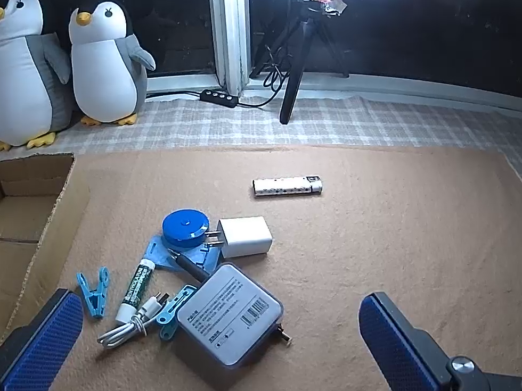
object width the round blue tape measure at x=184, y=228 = 1.9 in
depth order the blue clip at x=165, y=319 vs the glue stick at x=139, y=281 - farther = the glue stick
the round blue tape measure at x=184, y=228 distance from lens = 13.3 in
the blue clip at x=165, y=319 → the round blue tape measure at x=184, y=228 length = 4.2 in
